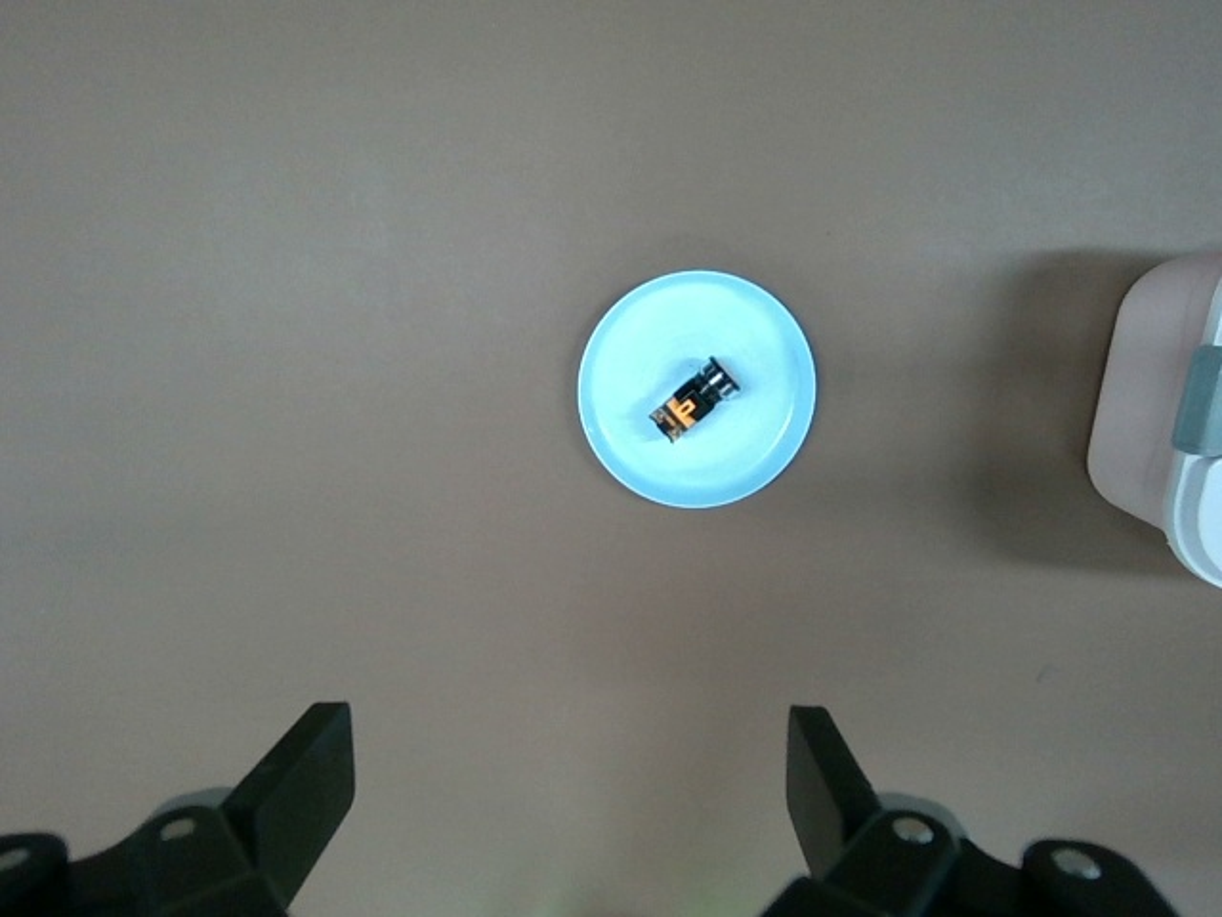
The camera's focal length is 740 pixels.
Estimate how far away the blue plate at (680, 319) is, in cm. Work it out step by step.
Real size: about 18.6 cm
Edges: (579, 389), (816, 389)
Size in pixels = 816 - 579 = 237 px
Distance from the camera = focal length * real size / size in pixels = 740 * 18.6 / 237 = 58.1 cm
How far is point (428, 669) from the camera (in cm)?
65.2
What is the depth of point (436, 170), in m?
0.567
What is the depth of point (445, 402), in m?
0.603
